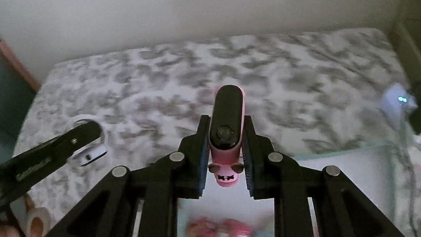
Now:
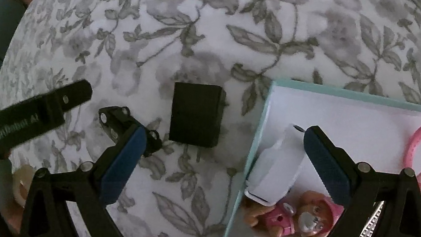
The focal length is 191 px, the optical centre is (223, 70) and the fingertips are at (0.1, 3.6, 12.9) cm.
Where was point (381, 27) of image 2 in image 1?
[281, 104]
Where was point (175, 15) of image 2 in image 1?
[147, 122]
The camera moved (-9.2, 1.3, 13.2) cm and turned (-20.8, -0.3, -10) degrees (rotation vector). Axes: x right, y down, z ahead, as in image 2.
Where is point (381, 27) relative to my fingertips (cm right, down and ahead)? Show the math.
Match in image 1: (281, 104)
Lens distortion: too large to triangulate
Depth ≈ 16.2 cm
Right of the camera ≈ 18.5 cm
Down from the camera ≈ -5.1 cm
From the fingertips = (right, down, depth) - fingertips = (18.5, -5.1, 16.2) - (0.1, 3.6, 12.9) = (18.4, -8.7, 3.3) cm
If I closed now, would that point be between the fingertips? no
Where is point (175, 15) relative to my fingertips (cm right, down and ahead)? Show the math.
Match in image 1: (147, 122)
Lens distortion: too large to triangulate
Depth ≈ 21.9 cm
Right of the camera ≈ -5.9 cm
Down from the camera ≈ -6.6 cm
From the fingertips = (right, down, depth) - fingertips = (-5.9, -6.6, 21.9) - (0.1, 3.6, 12.9) = (-6.0, -10.2, 9.0) cm
If I closed now, would that point be between the fingertips? no
